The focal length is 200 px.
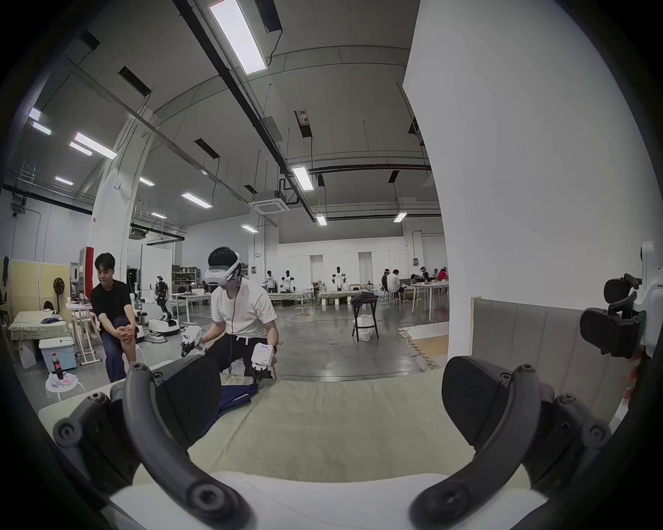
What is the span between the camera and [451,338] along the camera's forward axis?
1.294m

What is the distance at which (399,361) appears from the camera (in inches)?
79.40

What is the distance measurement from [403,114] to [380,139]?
1300mm

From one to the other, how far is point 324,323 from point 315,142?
213.65 inches

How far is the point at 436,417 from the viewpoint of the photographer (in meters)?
0.505

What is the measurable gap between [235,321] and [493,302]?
5.036 ft

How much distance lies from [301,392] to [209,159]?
24.980 ft

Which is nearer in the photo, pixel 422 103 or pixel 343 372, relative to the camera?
pixel 422 103

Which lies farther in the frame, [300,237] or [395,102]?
[300,237]

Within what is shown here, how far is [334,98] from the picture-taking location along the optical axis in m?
3.712

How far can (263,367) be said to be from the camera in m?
0.851

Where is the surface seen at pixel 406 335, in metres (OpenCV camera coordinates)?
(1.217, 1.142, 2.939)

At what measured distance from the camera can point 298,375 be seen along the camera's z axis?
1.916m

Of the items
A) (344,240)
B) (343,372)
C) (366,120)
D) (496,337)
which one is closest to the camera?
(496,337)

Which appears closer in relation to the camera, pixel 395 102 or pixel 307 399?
pixel 307 399

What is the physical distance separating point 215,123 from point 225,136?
0.670 m

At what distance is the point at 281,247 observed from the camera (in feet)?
29.171

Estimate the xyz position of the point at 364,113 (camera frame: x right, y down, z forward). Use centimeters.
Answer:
(87.4, -415.0, 427.3)

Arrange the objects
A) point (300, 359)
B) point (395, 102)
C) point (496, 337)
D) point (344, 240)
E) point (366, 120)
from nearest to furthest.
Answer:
point (496, 337), point (300, 359), point (395, 102), point (366, 120), point (344, 240)

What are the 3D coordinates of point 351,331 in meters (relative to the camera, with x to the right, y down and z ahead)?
(0.366, 1.271, 3.652)

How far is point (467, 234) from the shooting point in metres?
1.072

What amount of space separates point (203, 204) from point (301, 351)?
5330 mm

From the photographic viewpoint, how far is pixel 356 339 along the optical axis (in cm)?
311.5
